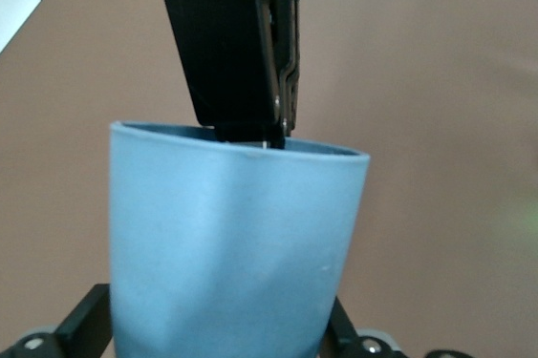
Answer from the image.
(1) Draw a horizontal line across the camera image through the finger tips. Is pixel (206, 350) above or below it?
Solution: below
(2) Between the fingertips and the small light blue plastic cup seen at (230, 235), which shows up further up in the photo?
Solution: the small light blue plastic cup seen at (230, 235)
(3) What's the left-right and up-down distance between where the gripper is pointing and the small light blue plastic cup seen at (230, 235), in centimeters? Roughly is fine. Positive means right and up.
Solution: [1, 5]
